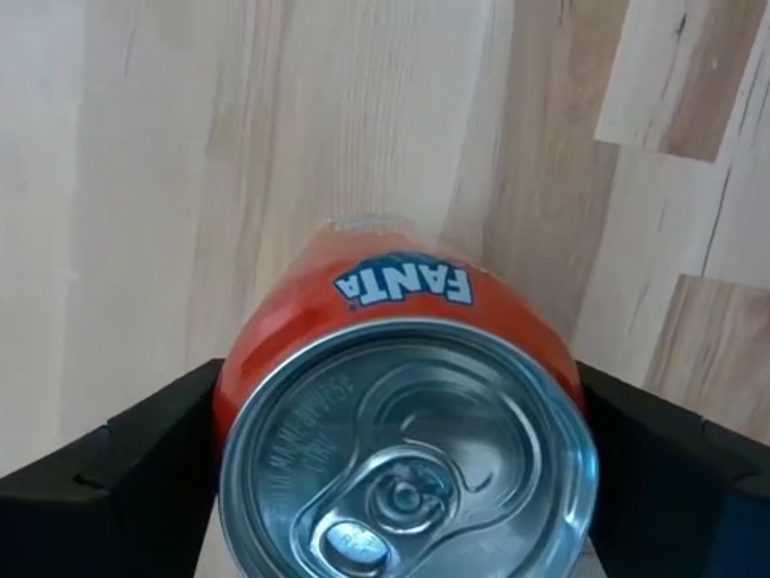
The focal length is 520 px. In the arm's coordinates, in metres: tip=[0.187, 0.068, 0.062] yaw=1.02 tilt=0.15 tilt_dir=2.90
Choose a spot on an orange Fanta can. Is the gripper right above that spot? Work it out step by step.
Orange Fanta can: pixel (387, 297)
Where the gripper would land: (389, 384)
Offset right in the picture ≈ -0.003 m
Offset up in the picture ≈ 0.025 m
Picture right, in the arm's axes = (cos(yaw), sin(yaw)) = (cos(1.02), sin(1.02)) = (0.523, 0.852)
Picture up, in the arm's axes = (-sin(yaw), cos(yaw)) = (-0.852, 0.523)
Move = offset right × picture right + offset up × picture up = -0.003 × (0.523, 0.852) + 0.025 × (-0.852, 0.523) = (-0.023, 0.011) m
New position = tip + move = (0.187, 0.068) + (-0.023, 0.011) = (0.164, 0.079) m
Distance to move = √((-0.023)² + 0.011²) = 0.025 m
Lined up (within 0.02 m)? 0.025 ≥ 0.02, so no
